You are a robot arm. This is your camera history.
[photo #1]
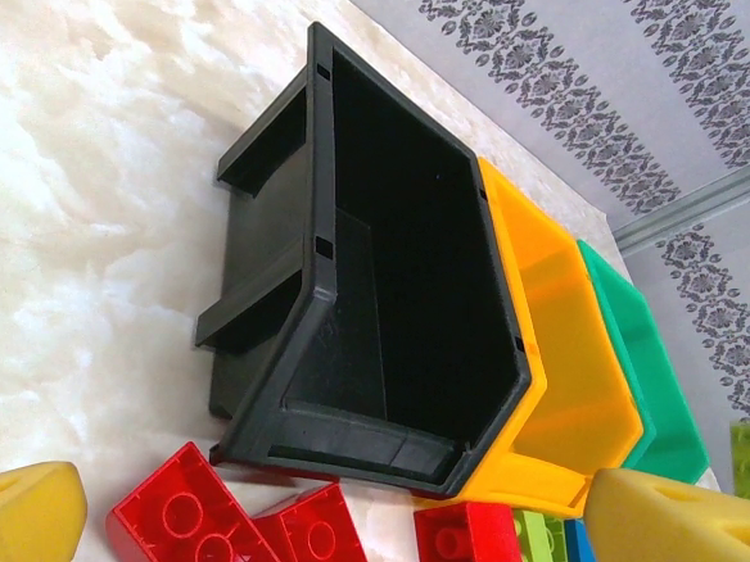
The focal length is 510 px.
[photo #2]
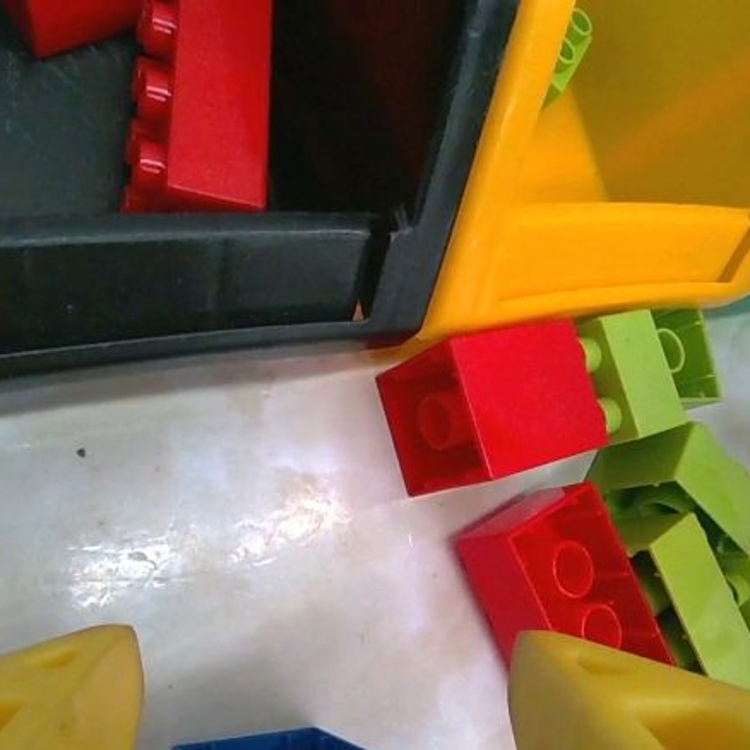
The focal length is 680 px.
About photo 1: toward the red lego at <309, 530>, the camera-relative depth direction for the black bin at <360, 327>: closer
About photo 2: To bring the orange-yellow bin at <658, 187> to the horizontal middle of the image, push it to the left.
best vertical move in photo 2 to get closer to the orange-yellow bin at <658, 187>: up
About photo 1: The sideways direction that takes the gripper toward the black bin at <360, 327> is right.
